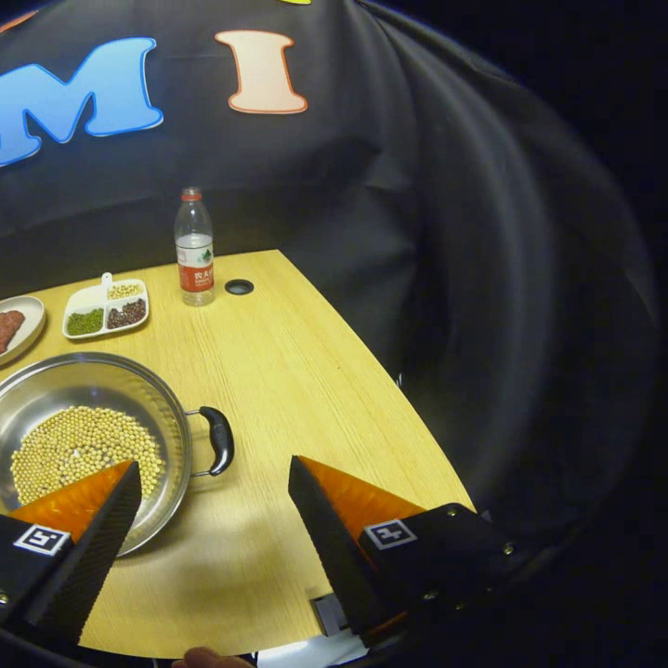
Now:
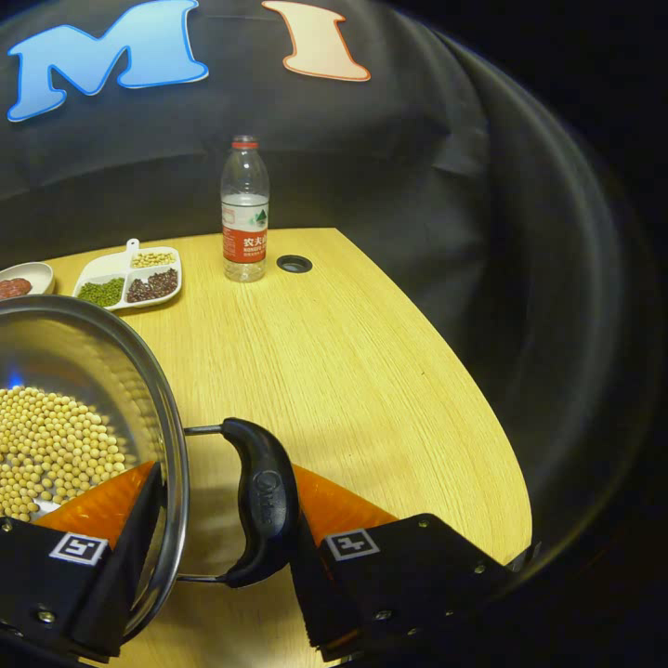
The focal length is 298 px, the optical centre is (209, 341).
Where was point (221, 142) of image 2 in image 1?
[175, 186]
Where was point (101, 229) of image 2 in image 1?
[79, 264]
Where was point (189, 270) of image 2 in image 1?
[154, 299]
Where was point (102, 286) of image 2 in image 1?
[86, 316]
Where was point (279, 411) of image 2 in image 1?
[225, 403]
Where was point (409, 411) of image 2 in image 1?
[325, 397]
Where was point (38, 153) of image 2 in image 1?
[20, 199]
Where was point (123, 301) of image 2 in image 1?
[104, 328]
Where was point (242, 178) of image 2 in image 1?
[190, 225]
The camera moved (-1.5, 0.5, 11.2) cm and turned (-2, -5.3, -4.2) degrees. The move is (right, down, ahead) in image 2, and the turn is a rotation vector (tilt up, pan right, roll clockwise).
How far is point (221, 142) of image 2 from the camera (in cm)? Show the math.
Same point in image 1: (175, 186)
Lens distortion: too large to triangulate
Depth by eye: about 39.2 cm
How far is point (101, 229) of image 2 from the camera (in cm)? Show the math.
Same point in image 1: (79, 264)
Lens distortion: too large to triangulate
Depth by eye: about 49.6 cm
